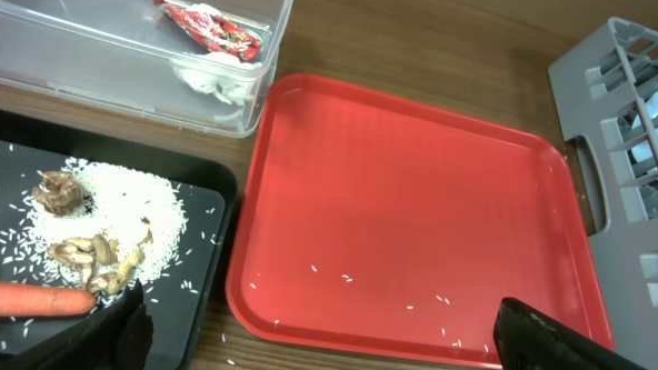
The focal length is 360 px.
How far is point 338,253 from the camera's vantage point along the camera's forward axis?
0.360 metres

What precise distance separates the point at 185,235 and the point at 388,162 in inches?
9.27

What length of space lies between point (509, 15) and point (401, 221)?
18.90 inches

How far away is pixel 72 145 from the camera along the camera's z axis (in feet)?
1.057

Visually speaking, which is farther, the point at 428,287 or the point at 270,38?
the point at 270,38

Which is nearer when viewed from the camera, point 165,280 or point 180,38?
point 165,280

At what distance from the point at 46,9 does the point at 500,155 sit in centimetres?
57.2

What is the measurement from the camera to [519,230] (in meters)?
0.432

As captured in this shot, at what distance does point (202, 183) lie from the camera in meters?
0.350

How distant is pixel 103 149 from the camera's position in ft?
1.065

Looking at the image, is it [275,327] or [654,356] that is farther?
[654,356]

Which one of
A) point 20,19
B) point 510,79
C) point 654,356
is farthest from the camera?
point 510,79

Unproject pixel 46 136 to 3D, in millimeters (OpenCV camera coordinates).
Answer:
(-254, -44, 317)

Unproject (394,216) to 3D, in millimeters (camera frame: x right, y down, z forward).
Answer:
(71, 34, 395)

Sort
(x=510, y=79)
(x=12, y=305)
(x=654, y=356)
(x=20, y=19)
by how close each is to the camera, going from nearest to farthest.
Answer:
(x=12, y=305)
(x=20, y=19)
(x=654, y=356)
(x=510, y=79)

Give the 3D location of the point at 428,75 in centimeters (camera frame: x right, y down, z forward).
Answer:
(14.2, -15.7, 51.7)

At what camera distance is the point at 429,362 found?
337 millimetres

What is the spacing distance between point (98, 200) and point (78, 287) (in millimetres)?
77

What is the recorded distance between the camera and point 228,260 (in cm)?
32.9

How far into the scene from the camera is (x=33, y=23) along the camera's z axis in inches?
10.96

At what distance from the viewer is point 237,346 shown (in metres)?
0.301

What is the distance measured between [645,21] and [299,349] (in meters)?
0.784

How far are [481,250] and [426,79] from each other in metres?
0.249
